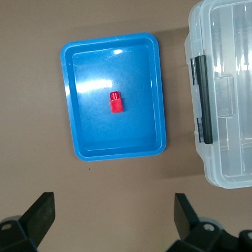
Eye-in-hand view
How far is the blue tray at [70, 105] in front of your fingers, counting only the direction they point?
about 41.4 cm

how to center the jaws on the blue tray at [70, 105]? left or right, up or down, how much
14.9 cm left, 9.1 cm up

